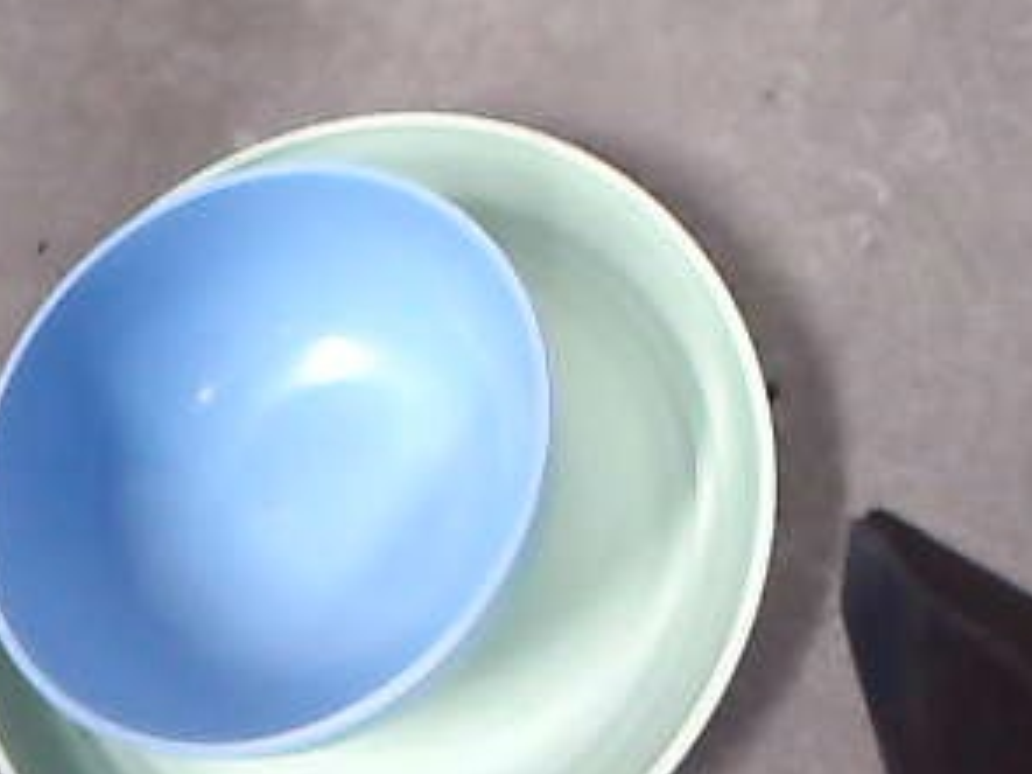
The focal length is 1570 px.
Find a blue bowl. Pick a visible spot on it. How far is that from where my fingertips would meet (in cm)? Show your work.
Where the fingertips would meet: at (331, 567), depth ≈ 12.3 cm
Blue bowl: at (264, 457), depth ≈ 39.9 cm
Forward = object depth - fingertip depth = 39.9 - 12.3 = 27.6 cm
Right of the fingertips ≈ -1.5 cm
Down from the fingertips ≈ 3.9 cm
Straight-line distance = √(forward² + right² + down²) = √(27.6² + (-1.5)² + 3.9²) = 27.9 cm
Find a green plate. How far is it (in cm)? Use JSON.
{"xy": [641, 649], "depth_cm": 34.3}
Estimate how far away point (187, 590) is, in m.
0.380
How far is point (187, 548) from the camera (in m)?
0.389
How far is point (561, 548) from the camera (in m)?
0.366
